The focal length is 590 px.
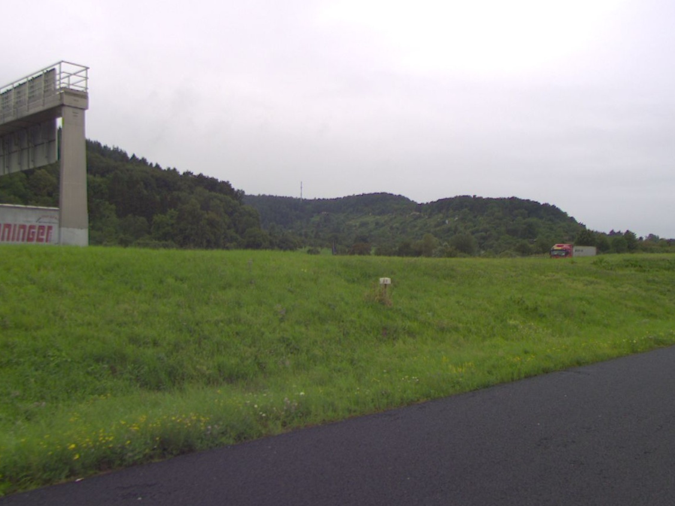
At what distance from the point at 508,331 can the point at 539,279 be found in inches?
430

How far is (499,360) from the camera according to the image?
10.1 metres

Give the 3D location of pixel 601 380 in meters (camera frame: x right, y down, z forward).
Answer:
(3.70, 1.75, 8.88)

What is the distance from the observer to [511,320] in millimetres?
16343

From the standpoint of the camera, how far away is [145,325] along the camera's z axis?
32.0ft

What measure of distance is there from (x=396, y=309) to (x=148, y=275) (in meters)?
5.98

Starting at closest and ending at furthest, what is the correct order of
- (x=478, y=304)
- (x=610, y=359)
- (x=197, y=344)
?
(x=197, y=344) < (x=610, y=359) < (x=478, y=304)

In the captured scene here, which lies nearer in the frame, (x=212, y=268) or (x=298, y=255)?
(x=212, y=268)

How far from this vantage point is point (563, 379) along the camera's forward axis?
8.92 metres

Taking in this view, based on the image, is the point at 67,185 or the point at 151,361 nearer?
the point at 151,361

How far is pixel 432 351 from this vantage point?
1188 cm

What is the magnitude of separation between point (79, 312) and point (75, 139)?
576 inches

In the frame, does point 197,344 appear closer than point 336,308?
Yes

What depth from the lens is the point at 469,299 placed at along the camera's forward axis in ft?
60.1

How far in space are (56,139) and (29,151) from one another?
296cm

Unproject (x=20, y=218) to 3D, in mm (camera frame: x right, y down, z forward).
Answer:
(-17395, -1860, 30900)

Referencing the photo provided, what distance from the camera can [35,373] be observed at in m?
7.32

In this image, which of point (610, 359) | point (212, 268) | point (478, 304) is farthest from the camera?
point (478, 304)

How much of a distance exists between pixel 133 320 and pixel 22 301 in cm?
188

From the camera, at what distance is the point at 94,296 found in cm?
1054

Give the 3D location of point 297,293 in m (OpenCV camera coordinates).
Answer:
(-0.99, 0.95, 14.62)

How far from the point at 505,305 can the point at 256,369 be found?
10.4 m

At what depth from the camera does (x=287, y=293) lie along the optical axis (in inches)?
529
